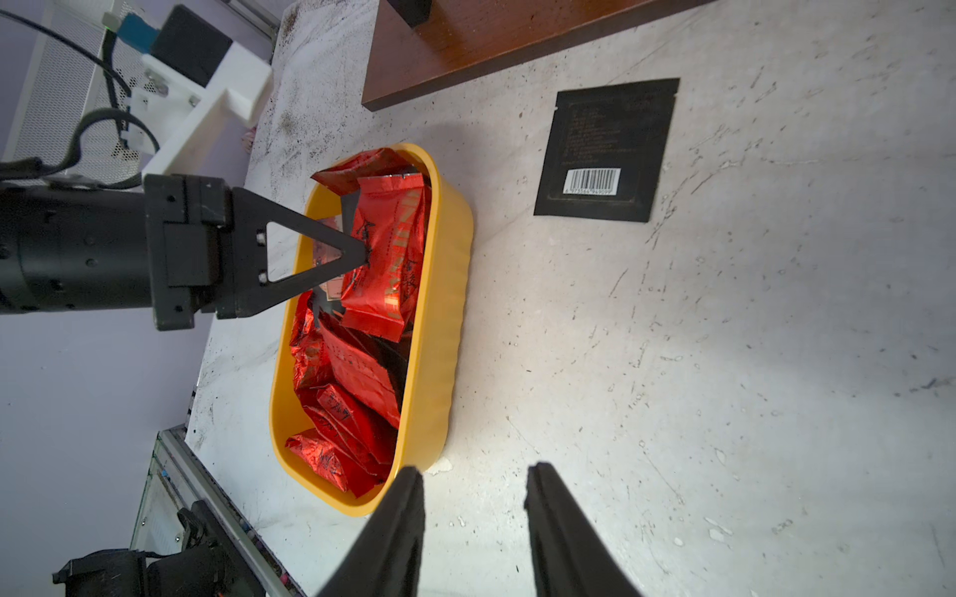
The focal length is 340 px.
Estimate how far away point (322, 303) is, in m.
0.289
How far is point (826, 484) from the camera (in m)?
0.150
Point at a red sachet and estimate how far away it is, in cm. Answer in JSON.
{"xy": [380, 293], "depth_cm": 21.9}
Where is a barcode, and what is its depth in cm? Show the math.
Location: (589, 181)
Edge pixels: (564, 181), (618, 181)
Apparent size = 618 - 564 = 54 px
Real size ≈ 3.5 cm
Distance = focal length × real size / apparent size = 340 × 3.5 / 54 = 22.0 cm
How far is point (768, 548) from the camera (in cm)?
15.7
